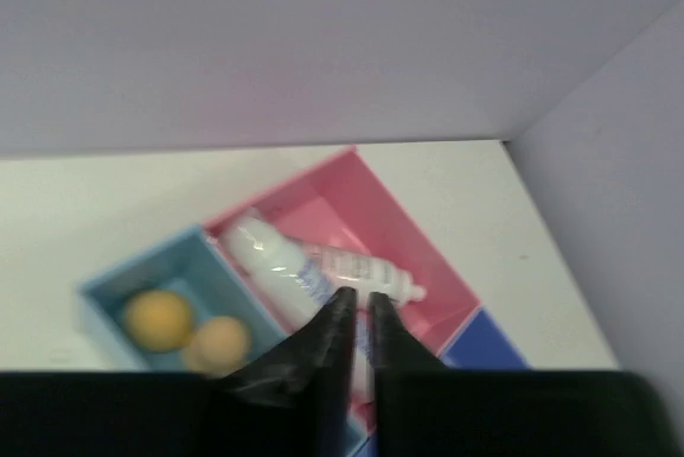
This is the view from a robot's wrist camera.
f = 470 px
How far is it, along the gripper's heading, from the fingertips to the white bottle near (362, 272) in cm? approx. 13.2cm
